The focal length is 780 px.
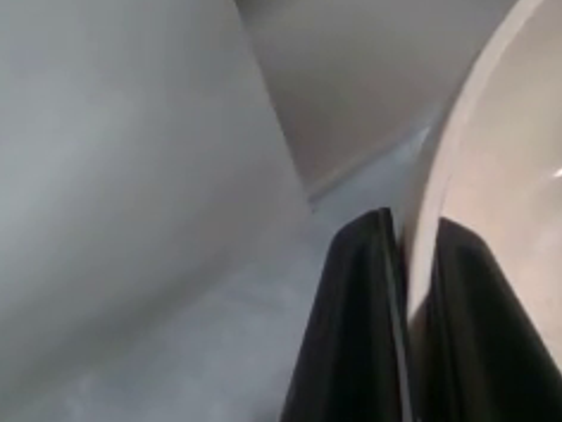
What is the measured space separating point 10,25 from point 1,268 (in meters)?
0.17

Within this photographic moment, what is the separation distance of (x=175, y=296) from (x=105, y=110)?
0.29m

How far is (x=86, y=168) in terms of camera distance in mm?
382

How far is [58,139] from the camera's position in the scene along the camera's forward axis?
1.145 feet

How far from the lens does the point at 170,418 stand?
0.69 meters

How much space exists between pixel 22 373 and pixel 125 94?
0.28m

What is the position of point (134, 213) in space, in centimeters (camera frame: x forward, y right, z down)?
(45.0, -8.1, 0.2)

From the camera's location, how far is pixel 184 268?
57.0cm

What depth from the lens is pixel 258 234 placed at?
602mm

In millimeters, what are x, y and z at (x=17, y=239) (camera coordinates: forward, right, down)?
(398, -129, 15)

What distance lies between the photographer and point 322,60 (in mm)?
676

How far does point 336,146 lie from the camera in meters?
0.66

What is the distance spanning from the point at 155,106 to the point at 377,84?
0.33m

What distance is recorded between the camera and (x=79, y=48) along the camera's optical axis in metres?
0.31

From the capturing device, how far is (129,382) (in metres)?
0.71

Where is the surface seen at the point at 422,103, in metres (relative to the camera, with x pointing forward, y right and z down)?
(0.662, 0.121, -0.090)

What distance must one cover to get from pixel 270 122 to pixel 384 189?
29.8 cm
